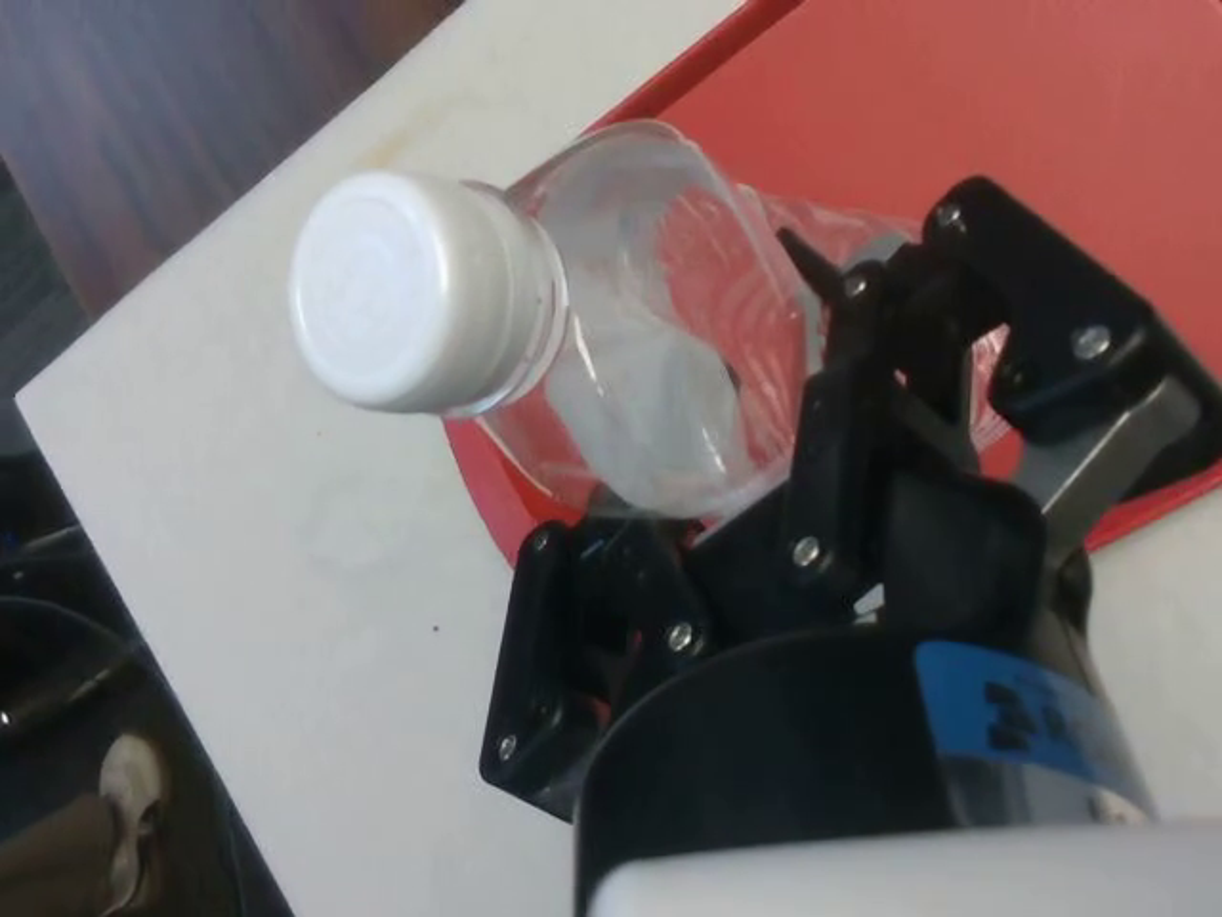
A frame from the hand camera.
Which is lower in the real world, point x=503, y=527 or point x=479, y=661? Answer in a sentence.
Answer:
Of point x=503, y=527 and point x=479, y=661, point x=479, y=661 is lower.
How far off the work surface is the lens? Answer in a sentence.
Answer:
The lens's height over the work surface is 50.0cm.
